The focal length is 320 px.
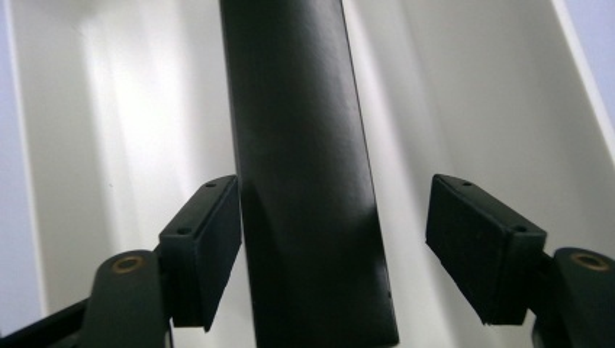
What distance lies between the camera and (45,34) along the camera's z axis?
0.149 metres

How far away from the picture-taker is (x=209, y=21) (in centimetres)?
17.9

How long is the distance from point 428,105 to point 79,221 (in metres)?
0.190

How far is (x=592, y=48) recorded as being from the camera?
0.709ft

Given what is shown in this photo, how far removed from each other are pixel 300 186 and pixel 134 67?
0.123m

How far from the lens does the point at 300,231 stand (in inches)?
4.34

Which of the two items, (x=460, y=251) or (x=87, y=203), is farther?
(x=87, y=203)

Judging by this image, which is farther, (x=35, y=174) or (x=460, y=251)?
(x=35, y=174)

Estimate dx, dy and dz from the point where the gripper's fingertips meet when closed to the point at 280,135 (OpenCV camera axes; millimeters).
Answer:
(-18, -20, 3)

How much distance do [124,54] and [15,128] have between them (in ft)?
0.210

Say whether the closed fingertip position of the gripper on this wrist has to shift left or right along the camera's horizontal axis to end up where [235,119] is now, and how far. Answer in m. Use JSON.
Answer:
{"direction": "left", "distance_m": 0.035}

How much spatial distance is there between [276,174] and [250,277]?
1.43 inches

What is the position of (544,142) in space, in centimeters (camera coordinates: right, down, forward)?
(9.4, -1.2, 12.4)

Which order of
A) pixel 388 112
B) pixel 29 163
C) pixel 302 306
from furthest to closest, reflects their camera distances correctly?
pixel 388 112 > pixel 29 163 > pixel 302 306

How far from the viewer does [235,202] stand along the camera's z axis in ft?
0.302

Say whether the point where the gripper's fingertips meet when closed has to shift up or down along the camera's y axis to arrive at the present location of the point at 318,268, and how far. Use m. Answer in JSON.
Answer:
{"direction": "down", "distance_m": 0.026}

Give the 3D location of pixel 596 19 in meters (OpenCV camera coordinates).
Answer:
(0.203, -0.108, 0.220)

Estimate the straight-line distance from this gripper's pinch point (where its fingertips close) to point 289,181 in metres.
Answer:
0.016

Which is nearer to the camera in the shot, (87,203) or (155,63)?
(87,203)

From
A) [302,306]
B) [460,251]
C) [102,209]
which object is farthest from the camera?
[102,209]

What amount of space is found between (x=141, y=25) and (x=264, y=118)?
0.113 metres

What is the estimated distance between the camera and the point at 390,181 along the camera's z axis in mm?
179

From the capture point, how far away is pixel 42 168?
0.438ft

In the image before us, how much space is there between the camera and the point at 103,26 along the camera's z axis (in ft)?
0.556

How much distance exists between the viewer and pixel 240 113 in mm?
115

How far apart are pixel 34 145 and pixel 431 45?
198 mm

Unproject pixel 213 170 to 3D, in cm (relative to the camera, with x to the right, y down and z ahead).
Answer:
(-4.9, -0.2, 16.6)
